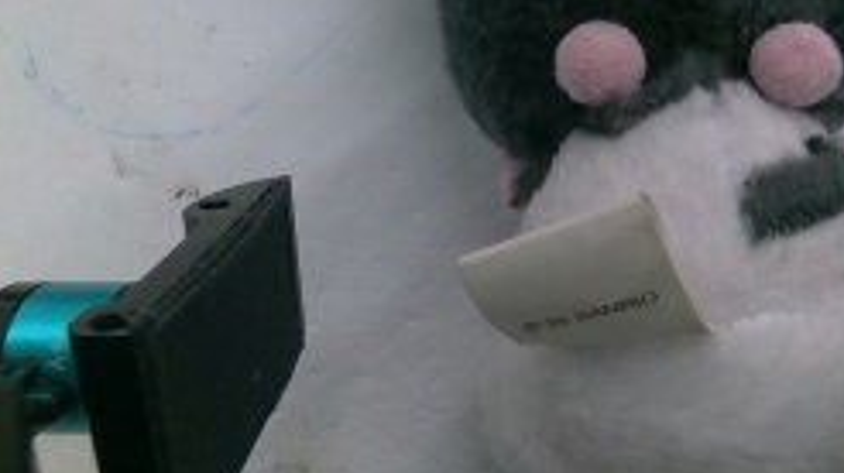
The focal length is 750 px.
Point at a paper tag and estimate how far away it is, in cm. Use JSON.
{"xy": [584, 286], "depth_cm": 6.5}
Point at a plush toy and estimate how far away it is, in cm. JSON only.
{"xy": [670, 169], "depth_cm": 7.8}
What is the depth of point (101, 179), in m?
0.141
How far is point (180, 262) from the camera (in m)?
0.078
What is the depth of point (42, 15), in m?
0.151
